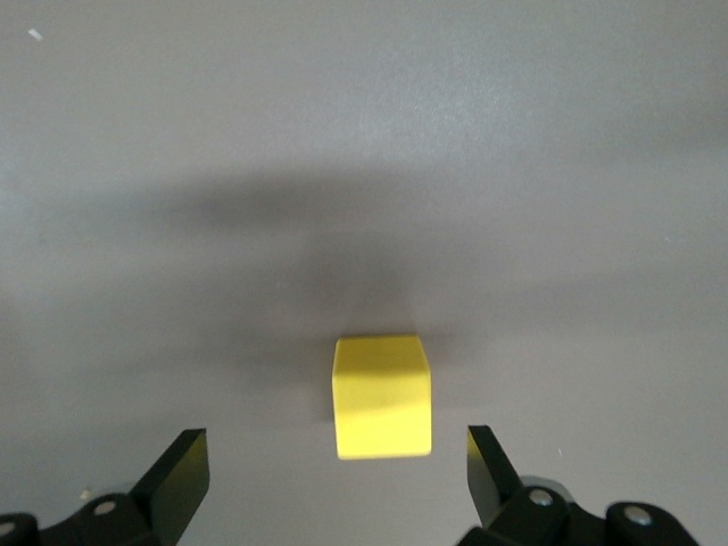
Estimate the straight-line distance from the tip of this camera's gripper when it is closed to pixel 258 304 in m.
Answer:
0.116

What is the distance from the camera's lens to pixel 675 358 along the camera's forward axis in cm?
26.7

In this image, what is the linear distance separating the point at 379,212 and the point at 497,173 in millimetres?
68

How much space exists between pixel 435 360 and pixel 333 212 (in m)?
0.108

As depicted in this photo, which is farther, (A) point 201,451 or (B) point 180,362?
(B) point 180,362

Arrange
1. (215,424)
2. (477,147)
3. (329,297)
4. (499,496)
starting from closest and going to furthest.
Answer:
(499,496)
(477,147)
(329,297)
(215,424)

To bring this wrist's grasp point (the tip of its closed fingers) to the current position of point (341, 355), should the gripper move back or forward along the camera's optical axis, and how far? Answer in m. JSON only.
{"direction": "forward", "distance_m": 0.080}

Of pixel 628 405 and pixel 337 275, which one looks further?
pixel 628 405

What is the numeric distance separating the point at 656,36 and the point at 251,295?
256 millimetres

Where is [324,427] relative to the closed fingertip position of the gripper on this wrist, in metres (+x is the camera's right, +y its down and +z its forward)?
(-0.016, 0.037, 0.115)

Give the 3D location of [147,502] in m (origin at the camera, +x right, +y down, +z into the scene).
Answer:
(-0.056, 0.058, 0.112)

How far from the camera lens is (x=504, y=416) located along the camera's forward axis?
277 millimetres

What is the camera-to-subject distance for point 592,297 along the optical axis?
0.258m

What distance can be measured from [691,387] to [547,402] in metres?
0.090

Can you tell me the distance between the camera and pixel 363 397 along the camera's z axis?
8.69 inches

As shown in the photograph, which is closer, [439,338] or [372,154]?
[372,154]

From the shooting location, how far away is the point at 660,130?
0.234 metres

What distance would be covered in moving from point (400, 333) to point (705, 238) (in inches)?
7.19

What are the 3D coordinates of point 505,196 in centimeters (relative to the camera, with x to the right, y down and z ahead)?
(7.7, -4.3, 24.3)

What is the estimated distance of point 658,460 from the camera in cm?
28.5

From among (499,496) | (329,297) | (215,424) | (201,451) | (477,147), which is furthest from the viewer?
(215,424)

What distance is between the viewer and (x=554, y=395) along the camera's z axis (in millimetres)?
273

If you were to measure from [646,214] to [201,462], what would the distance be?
25.3 centimetres

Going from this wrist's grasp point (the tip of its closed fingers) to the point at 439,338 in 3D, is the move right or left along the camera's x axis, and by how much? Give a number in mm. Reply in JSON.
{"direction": "right", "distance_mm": 54}

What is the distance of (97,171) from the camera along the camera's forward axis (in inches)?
9.41

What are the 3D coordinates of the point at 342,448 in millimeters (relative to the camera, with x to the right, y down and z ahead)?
(-12, 91, 229)

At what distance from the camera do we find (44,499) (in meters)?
0.291
